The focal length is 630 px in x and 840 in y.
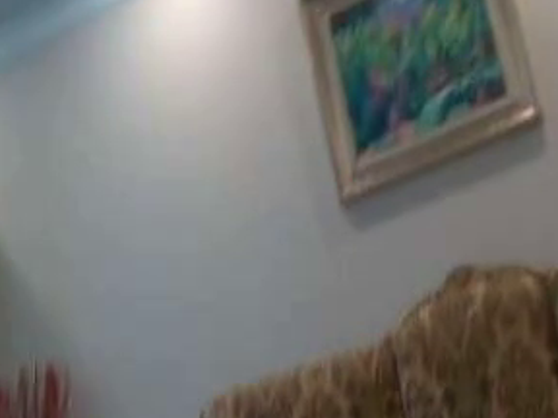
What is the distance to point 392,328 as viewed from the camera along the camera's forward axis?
7.545 feet

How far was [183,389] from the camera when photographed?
2.577 m

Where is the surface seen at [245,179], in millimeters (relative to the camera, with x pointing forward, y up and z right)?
(2568, 90, -123)

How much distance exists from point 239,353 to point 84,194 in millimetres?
859

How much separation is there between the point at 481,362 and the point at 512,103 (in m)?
0.759

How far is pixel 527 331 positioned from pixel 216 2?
62.81 inches

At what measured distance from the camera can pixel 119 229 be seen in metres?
2.747

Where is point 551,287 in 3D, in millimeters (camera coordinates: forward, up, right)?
(1888, -185, 863)

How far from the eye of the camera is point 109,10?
285.4cm

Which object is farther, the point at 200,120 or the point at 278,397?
the point at 200,120

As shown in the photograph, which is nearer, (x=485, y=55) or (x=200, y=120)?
(x=485, y=55)

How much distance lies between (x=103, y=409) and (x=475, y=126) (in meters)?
1.711

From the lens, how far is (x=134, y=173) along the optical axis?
2.746m

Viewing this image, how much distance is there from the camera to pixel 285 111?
2.533 meters

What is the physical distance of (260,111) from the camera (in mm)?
2571

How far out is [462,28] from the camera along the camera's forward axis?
2290mm

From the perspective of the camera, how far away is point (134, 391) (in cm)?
265.2

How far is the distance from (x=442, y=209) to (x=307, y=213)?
52.5 cm

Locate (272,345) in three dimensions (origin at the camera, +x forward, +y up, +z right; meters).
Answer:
(2.462, -0.394, -0.018)

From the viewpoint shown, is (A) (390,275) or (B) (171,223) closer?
(A) (390,275)

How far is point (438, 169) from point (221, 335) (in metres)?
0.976
